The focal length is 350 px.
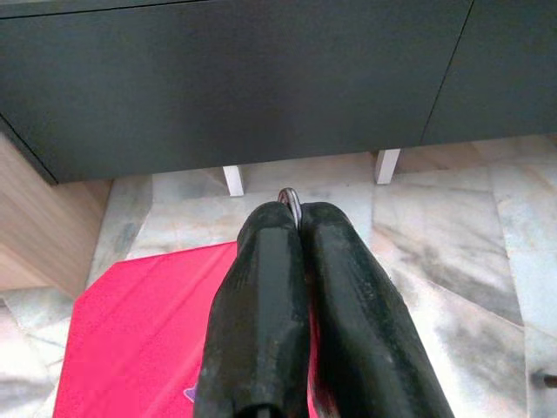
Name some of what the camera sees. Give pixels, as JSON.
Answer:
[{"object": "small silver ring", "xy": [290, 198]}]

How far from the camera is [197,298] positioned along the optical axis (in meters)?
0.319

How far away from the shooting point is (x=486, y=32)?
54.8cm

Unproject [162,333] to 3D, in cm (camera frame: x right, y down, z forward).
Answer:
(-9.9, 11.0, 30.1)

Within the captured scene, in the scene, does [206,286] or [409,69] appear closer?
[206,286]

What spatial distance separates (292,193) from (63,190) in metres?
0.824

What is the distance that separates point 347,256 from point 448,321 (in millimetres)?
788

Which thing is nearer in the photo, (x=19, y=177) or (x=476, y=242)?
(x=19, y=177)

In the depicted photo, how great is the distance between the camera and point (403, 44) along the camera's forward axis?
1.810ft

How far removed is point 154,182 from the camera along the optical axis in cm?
100.5

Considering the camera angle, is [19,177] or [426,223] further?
[426,223]

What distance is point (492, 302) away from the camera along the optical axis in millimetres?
750

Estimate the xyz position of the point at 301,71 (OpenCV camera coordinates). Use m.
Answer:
(0.039, -0.215, 0.572)

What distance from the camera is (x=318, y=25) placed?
51.4 cm

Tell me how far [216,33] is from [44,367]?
2.394 feet

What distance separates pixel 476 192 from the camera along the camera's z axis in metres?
0.921

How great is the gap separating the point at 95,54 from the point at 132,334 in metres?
0.421

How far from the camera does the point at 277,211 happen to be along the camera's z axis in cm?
7.9
